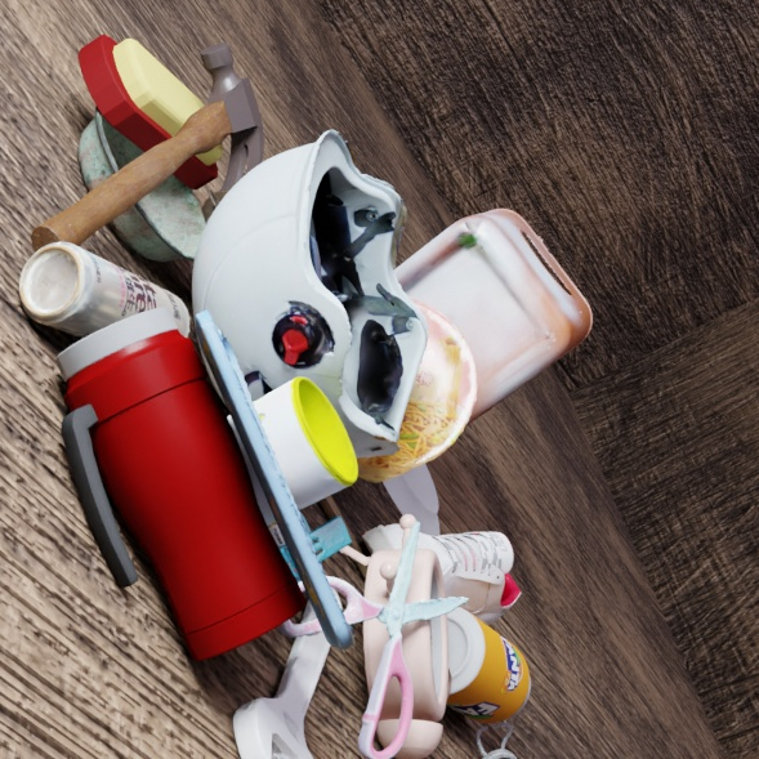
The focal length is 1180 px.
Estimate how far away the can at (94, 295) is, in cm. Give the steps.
Edges: (21, 272), (189, 330)
Physical span across the view ≈ 11.8 cm
Apparent span = √((189 − 21)² + (330 − 272)²) = 178 px
Depth = focal length × physical span ÷ apparent span = 1180 × 11.8 ÷ 178 = 78.2 cm
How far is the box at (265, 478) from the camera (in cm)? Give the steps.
Edges: (199, 310), (342, 647)
Physical span across the view ≈ 22.1 cm
Apparent span = √((342 − 199)² + (647 − 310)²) = 366 px
Depth = focal length × physical span ÷ apparent span = 1180 × 22.1 ÷ 366 = 71.3 cm
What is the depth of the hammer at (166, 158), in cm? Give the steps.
Edges: (227, 45), (34, 248)
Physical span across the view ≈ 21.4 cm
Apparent span = √((227 − 34)² + (248 − 45)²) = 280 px
Depth = focal length × physical span ÷ apparent span = 1180 × 21.4 ÷ 280 = 90.2 cm
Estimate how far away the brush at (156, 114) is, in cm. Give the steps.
Edges: (81, 49), (217, 176)
Physical span across the view ≈ 15.7 cm
Apparent span = √((217 − 81)² + (176 − 49)²) = 186 px
Depth = focal length × physical span ÷ apparent span = 1180 × 15.7 ÷ 186 = 99.6 cm
